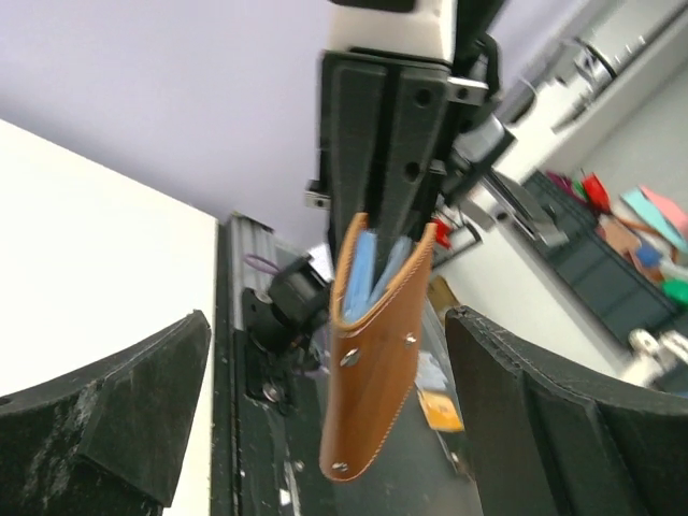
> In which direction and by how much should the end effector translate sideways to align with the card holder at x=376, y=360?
right by 1.7 centimetres
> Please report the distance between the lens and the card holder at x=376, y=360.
15.3 centimetres
